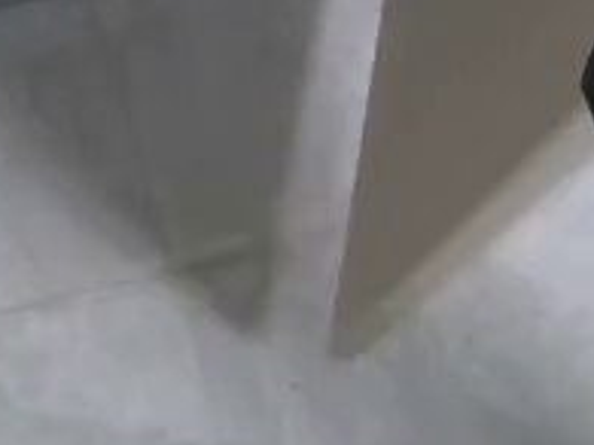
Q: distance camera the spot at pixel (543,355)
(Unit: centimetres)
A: Approximately 84.9 centimetres.
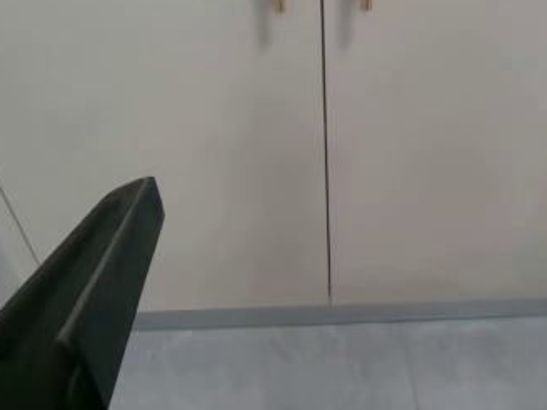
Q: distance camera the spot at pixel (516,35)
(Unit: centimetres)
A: Approximately 53.9 centimetres.
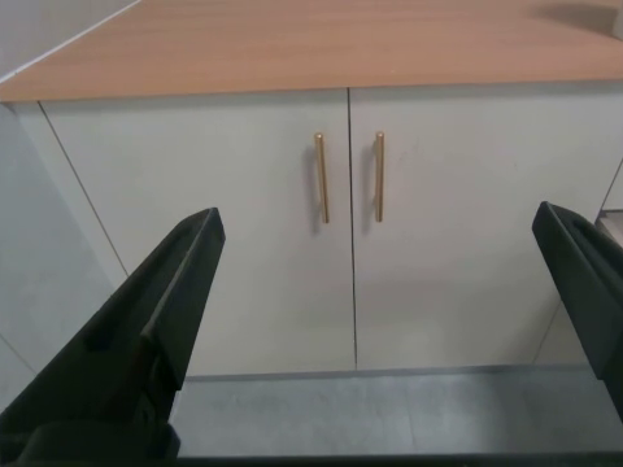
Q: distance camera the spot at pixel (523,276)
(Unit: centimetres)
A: Approximately 74.5 centimetres.
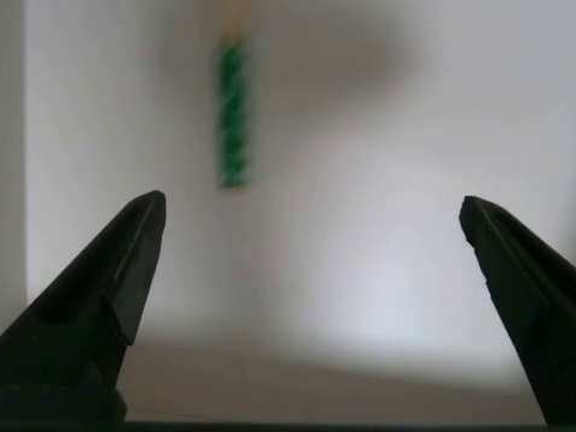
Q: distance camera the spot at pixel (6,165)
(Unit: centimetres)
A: Approximately 20.7 centimetres.
